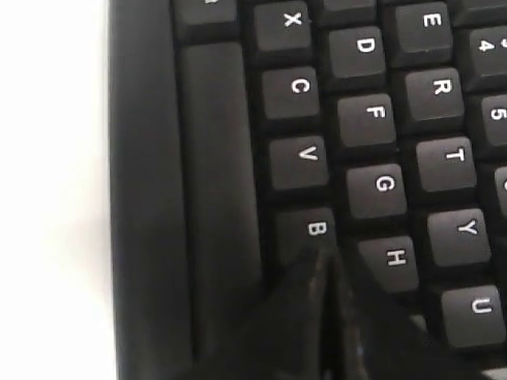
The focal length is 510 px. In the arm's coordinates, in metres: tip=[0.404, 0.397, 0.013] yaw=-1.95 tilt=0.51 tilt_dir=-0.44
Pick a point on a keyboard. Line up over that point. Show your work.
Keyboard: pixel (419, 105)
Spot straight below the gripper: (329, 308)
Gap right in the image ≈ 0.023 m
Gap up in the image ≈ 0.052 m
Image right, in the arm's axes = (cos(yaw), sin(yaw)) = (cos(-1.95), sin(-1.95)) = (-0.370, -0.929)
Image up, in the arm's axes = (-sin(yaw), cos(yaw)) = (0.929, -0.370)
Move = gap right × image right + gap up × image up = 0.023 × (-0.370, -0.929) + 0.052 × (0.929, -0.370) = (0.040, -0.041) m
Goal = tip + move = (0.404, 0.397) + (0.040, -0.041) = (0.444, 0.356) m
Length of the move = √(0.040² + (-0.041)²) = 0.057 m
Lined up before moving (within 0.02 m)? 0.057 ≥ 0.02, so no
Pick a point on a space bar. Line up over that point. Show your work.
Space bar: pixel (221, 204)
Spot straight below the gripper: (329, 308)
Gap right in the image ≈ -0.027 m
Gap up in the image ≈ 0.025 m
Image right, in the arm's axes = (cos(yaw), sin(yaw)) = (cos(-1.95), sin(-1.95)) = (-0.370, -0.929)
Image up, in the arm's axes = (-sin(yaw), cos(yaw)) = (0.929, -0.370)
Move = gap right × image right + gap up × image up = -0.027 × (-0.370, -0.929) + 0.025 × (0.929, -0.370) = (0.033, 0.016) m
Goal = tip + move = (0.404, 0.397) + (0.033, 0.016) = (0.437, 0.413) m
Length of the move = √(0.033² + 0.016²) = 0.037 m
Lined up before moving (within 0.02 m)? 0.037 ≥ 0.02, so no
